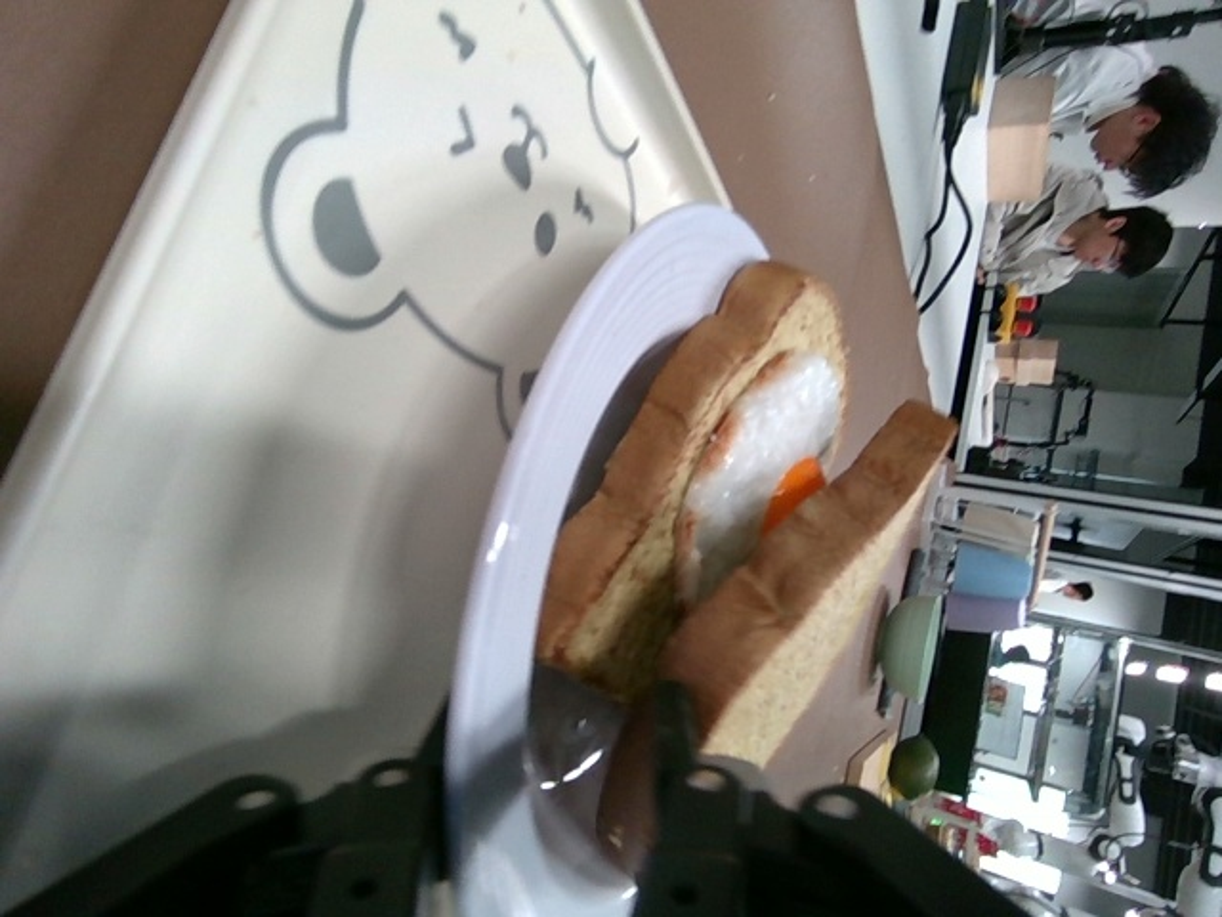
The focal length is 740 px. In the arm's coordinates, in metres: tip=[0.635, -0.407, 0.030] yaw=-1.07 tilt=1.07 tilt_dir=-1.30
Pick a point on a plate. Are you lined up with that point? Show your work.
Plate: at (663, 277)
Where the gripper would land if lowered straight down: (570, 746)
Error right in the image ≈ 0.028 m
Error up in the image ≈ 0.100 m
Image right, in the arm's axes = (cos(yaw), sin(yaw)) = (cos(-1.07), sin(-1.07)) = (0.480, -0.877)
Image up, in the arm's axes = (-sin(yaw), cos(yaw)) = (0.877, 0.480)
Move = error right × image right + error up × image up = 0.028 × (0.480, -0.877) + 0.100 × (0.877, 0.480) = (0.101, 0.023) m
Target = tip + move = (0.635, -0.407) + (0.101, 0.023) = (0.736, -0.384) m
Distance to move = √(0.101² + 0.023²) = 0.104 m
Lined up (within 0.02 m)? 0.104 ≥ 0.02, so no
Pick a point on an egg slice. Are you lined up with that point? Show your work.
Egg slice: at (766, 453)
Where the gripper would land if lowered straight down: (570, 746)
Error right in the image ≈ 0.067 m
Error up in the image ≈ 0.053 m
Image right, in the arm's axes = (cos(yaw), sin(yaw)) = (cos(-1.07), sin(-1.07)) = (0.480, -0.877)
Image up, in the arm's axes = (-sin(yaw), cos(yaw)) = (0.877, 0.480)
Move = error right × image right + error up × image up = 0.067 × (0.480, -0.877) + 0.053 × (0.877, 0.480) = (0.079, -0.033) m
Target = tip + move = (0.635, -0.407) + (0.079, -0.033) = (0.714, -0.440) m
Distance to move = √(0.079² + (-0.033)²) = 0.086 m
Lined up (within 0.02 m)? 0.086 ≥ 0.02, so no
